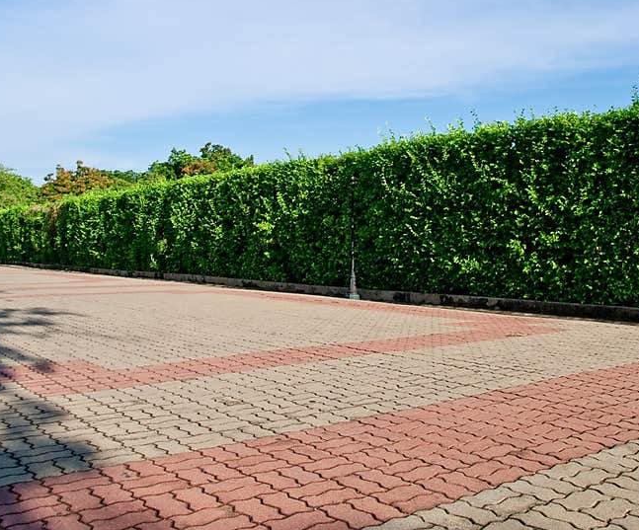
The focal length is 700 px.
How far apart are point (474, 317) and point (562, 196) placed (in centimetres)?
271

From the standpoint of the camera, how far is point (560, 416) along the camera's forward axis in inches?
215

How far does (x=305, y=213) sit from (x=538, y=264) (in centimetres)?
704

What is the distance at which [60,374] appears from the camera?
23.8ft

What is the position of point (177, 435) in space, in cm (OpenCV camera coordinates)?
(-102, 123, 499)

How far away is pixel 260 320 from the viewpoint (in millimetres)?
12213

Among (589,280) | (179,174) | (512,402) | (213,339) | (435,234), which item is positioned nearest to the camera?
(512,402)

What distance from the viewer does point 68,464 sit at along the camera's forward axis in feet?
14.2

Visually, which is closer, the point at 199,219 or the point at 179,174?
the point at 199,219

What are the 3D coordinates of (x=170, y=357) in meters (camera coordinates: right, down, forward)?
(-1.79, 1.11, 8.32)

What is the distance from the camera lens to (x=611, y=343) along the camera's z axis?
30.5ft

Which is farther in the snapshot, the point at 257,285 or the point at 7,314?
the point at 257,285

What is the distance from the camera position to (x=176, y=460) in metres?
4.44

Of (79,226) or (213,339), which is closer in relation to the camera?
(213,339)

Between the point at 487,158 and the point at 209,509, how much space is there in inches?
457

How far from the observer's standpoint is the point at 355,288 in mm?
16876

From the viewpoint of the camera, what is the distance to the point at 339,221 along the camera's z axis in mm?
17507

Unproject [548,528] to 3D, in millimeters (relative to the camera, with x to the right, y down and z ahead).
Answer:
(1118, 1287, 3387)

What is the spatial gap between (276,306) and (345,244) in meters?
3.32

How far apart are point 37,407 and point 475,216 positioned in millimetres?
10214

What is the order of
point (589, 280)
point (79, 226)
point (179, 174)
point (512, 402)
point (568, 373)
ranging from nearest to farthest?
1. point (512, 402)
2. point (568, 373)
3. point (589, 280)
4. point (79, 226)
5. point (179, 174)

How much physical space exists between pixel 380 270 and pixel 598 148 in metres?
5.95

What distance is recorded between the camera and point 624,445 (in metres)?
4.73
